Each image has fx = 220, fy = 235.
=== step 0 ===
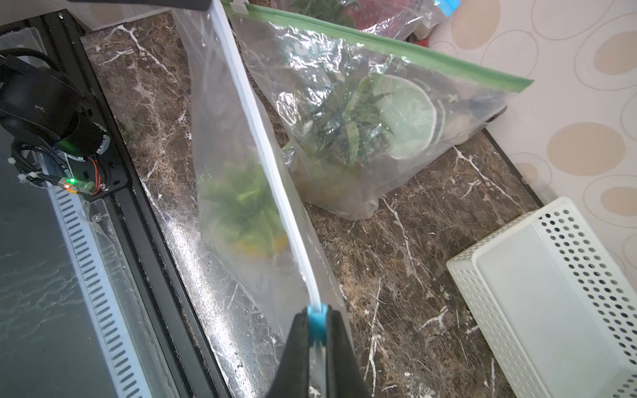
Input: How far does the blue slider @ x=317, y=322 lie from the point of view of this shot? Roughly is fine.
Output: 8 cm
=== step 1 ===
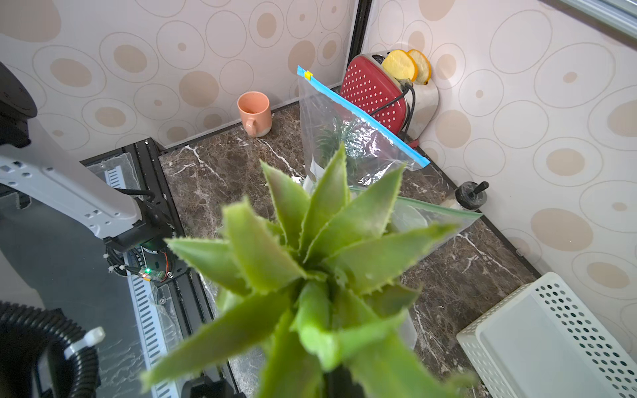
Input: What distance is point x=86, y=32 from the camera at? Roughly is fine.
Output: 44 cm
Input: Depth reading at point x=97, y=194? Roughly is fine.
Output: 33 cm
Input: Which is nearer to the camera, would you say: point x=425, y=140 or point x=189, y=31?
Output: Point x=189, y=31
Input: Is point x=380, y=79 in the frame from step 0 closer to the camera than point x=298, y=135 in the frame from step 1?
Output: Yes
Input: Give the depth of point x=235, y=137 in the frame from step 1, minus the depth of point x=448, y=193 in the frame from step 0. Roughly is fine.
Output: 21 cm
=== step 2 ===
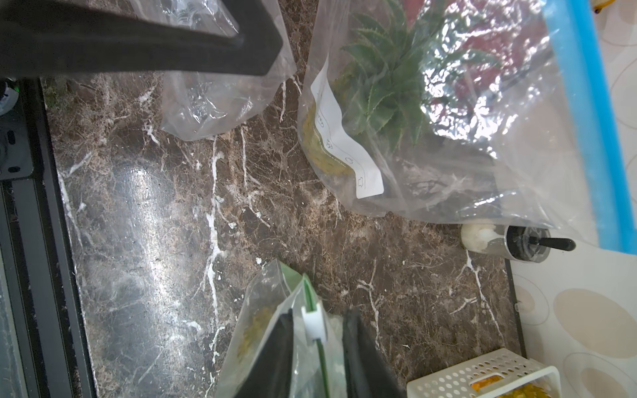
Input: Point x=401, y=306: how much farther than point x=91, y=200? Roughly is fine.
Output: 11 cm
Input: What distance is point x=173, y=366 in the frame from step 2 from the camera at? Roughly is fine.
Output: 30 cm
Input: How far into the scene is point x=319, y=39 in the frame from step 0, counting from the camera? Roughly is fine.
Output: 19 cm
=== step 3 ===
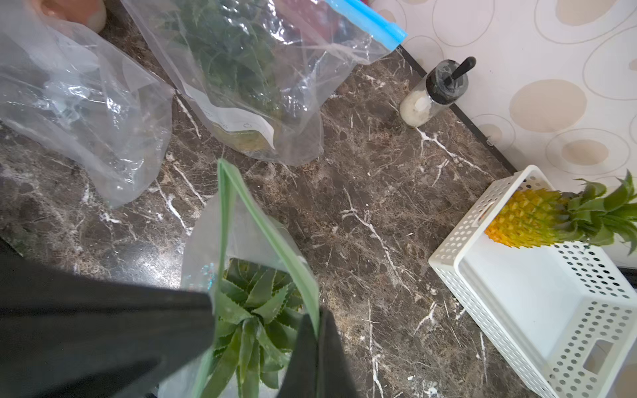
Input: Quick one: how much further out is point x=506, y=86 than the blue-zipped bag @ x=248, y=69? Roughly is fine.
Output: 26 cm
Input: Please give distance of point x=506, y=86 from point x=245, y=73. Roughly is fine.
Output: 51 cm
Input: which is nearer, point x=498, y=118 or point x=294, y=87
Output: Point x=294, y=87
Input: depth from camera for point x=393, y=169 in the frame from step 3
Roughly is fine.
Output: 45 cm
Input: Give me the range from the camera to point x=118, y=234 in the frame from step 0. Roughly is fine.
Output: 38 cm
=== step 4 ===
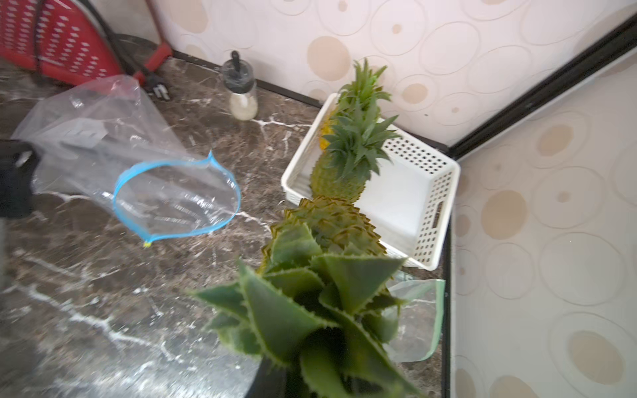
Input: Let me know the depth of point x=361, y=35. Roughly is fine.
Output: 46 cm
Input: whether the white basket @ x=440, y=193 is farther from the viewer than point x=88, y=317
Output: Yes
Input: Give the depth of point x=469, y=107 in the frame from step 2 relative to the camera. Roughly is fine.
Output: 12 cm
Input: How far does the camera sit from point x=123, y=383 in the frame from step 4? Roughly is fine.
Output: 36 cm
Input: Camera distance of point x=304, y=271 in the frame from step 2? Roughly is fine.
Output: 35 cm
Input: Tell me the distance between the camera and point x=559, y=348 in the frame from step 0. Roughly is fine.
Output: 42 cm
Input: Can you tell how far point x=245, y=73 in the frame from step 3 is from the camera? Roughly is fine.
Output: 18 cm
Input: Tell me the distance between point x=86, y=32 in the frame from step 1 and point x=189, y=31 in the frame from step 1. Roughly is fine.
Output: 19 cm
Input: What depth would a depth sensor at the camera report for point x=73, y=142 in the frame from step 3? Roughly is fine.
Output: 32 cm
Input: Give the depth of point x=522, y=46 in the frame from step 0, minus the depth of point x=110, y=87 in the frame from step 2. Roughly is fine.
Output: 15 cm
